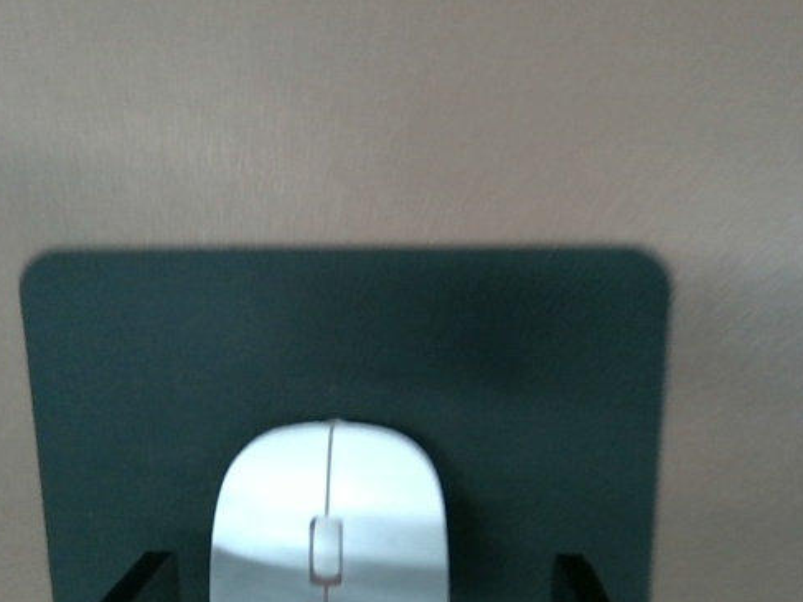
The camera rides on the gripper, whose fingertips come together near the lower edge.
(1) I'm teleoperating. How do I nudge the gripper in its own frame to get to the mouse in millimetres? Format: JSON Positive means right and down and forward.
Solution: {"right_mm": -7, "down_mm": -22, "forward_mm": -18}
